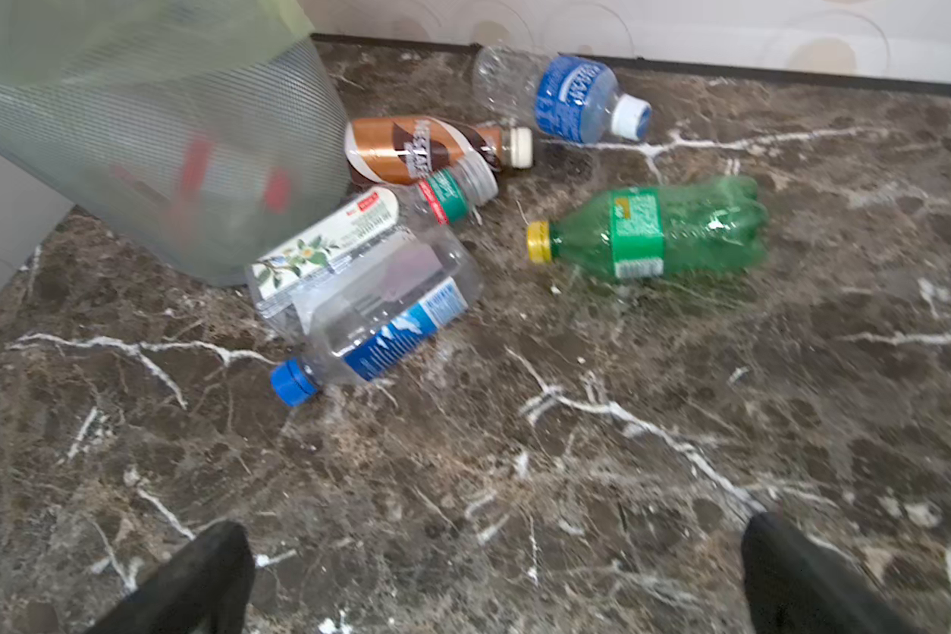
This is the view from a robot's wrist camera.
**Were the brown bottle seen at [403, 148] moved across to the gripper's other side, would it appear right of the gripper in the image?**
yes

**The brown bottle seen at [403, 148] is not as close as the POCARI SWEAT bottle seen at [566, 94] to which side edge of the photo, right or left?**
right

